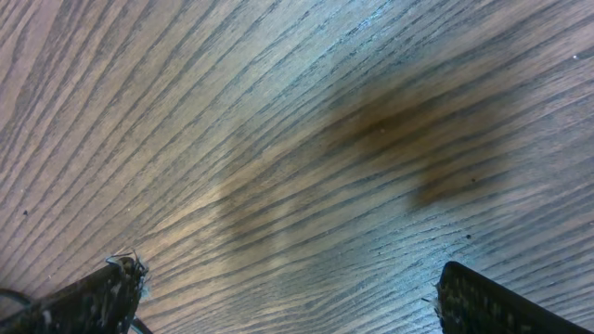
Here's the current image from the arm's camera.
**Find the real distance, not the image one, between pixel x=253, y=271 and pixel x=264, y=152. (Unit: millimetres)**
Around 63 millimetres

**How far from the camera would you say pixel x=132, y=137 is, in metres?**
Around 0.151 metres

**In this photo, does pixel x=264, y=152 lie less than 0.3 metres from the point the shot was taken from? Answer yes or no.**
Yes

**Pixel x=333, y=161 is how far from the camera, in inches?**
Around 5.0 inches

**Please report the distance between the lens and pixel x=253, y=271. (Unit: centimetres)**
Around 15.2 centimetres

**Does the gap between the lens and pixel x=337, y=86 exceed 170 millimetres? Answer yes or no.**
No

